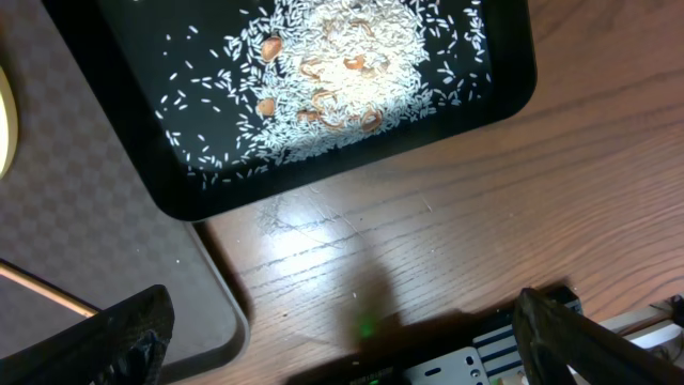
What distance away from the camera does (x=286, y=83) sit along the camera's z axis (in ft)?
0.833

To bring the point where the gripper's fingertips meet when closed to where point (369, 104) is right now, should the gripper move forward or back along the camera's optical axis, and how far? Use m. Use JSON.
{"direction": "forward", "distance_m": 0.166}

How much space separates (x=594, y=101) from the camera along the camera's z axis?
27.1 centimetres

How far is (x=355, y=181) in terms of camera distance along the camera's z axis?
287 millimetres

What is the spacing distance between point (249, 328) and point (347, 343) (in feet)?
0.323

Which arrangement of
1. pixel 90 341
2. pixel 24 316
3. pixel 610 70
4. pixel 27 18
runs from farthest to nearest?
pixel 24 316 > pixel 610 70 > pixel 27 18 > pixel 90 341

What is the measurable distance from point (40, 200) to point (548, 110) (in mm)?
413

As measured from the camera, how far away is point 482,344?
0.311 meters

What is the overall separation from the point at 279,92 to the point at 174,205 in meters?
0.113

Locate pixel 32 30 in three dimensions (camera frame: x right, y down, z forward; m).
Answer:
(-0.210, -0.110, 0.236)

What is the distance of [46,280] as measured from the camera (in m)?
0.301

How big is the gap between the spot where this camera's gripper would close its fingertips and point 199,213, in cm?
19.2

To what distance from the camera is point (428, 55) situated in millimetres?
252

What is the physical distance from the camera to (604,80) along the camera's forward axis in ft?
0.874

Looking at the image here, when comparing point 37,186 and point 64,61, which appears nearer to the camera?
point 64,61

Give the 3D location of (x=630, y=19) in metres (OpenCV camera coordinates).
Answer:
(0.213, -0.125, 0.251)

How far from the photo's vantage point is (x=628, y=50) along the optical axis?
0.851 ft

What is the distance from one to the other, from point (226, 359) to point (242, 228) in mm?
136

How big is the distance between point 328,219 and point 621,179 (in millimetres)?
255

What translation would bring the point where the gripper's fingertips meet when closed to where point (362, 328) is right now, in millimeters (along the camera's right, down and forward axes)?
(24, 100, 244)

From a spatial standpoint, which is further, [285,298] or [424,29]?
[285,298]

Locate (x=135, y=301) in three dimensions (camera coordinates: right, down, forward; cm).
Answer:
(-4.8, 2.6, 8.1)

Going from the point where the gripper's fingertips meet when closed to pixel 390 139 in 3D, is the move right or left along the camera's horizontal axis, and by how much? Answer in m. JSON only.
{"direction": "right", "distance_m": 0.040}

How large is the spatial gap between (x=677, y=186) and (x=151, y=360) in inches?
16.09

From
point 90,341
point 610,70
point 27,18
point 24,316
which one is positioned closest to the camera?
point 90,341

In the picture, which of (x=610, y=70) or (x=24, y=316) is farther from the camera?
(x=24, y=316)

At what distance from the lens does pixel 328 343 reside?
343 mm
